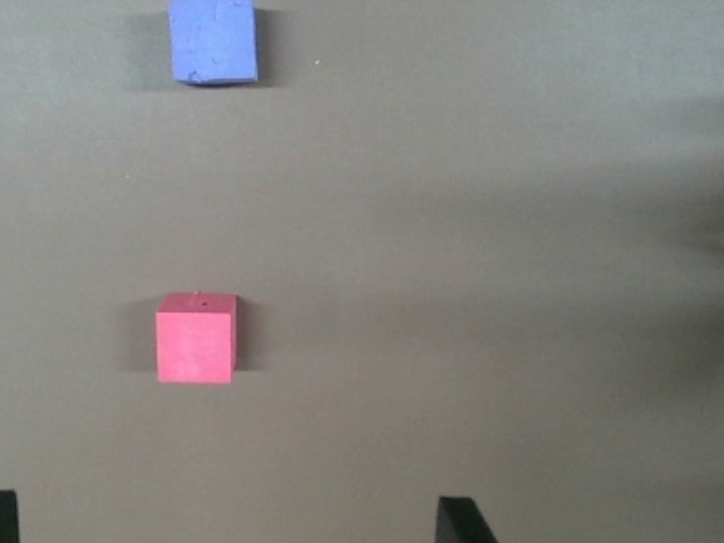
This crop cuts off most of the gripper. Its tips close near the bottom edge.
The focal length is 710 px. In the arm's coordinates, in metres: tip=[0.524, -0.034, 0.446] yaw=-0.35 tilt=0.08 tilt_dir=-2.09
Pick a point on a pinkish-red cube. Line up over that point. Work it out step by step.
Pinkish-red cube: pixel (196, 320)
Going straight down, the gripper lands at: (268, 252)
Offset right in the image ≈ -0.057 m
Offset up in the image ≈ -0.046 m
Image right, in the arm's axes = (cos(yaw), sin(yaw)) = (cos(-0.35), sin(-0.35)) = (0.939, -0.343)
Image up, in the arm's axes = (-sin(yaw), cos(yaw)) = (0.343, 0.939)
Move = offset right × image right + offset up × image up = -0.057 × (0.939, -0.343) + (-0.046) × (0.343, 0.939) = (-0.069, -0.024) m
Goal = tip + move = (0.524, -0.034) + (-0.069, -0.024) = (0.455, -0.058) m
Length of the move = √((-0.069)² + (-0.024)²) = 0.073 m
Lined up before moving (within 0.02 m)? 0.073 ≥ 0.02, so no
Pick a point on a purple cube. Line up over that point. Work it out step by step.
Purple cube: pixel (212, 28)
Going straight down, the gripper lands at: (268, 252)
Offset right in the image ≈ -0.036 m
Offset up in the image ≈ 0.175 m
Image right, in the arm's axes = (cos(yaw), sin(yaw)) = (cos(-0.35), sin(-0.35)) = (0.939, -0.343)
Image up, in the arm's axes = (-sin(yaw), cos(yaw)) = (0.343, 0.939)
Move = offset right × image right + offset up × image up = -0.036 × (0.939, -0.343) + 0.175 × (0.343, 0.939) = (0.026, 0.177) m
Goal = tip + move = (0.524, -0.034) + (0.026, 0.177) = (0.550, 0.143) m
Length of the move = √(0.026² + 0.177²) = 0.179 m
Lined up before moving (within 0.02 m)? 0.179 ≥ 0.02, so no
